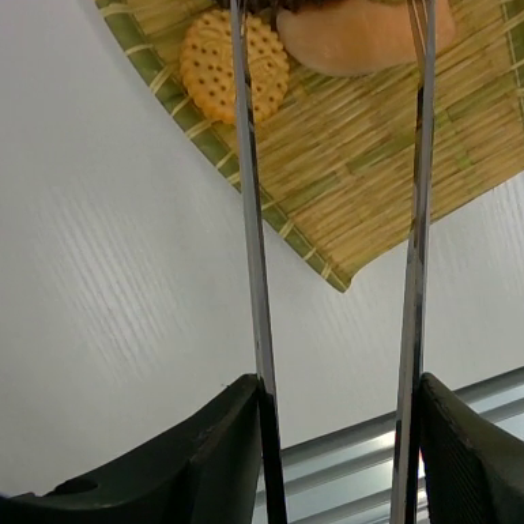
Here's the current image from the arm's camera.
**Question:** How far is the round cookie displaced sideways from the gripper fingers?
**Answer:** left by 0.056m

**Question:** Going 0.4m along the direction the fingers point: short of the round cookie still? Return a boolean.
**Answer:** false

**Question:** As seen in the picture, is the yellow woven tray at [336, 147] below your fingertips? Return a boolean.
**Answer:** false

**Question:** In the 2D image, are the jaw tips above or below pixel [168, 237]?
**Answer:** below

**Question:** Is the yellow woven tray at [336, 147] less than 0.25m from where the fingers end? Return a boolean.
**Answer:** true

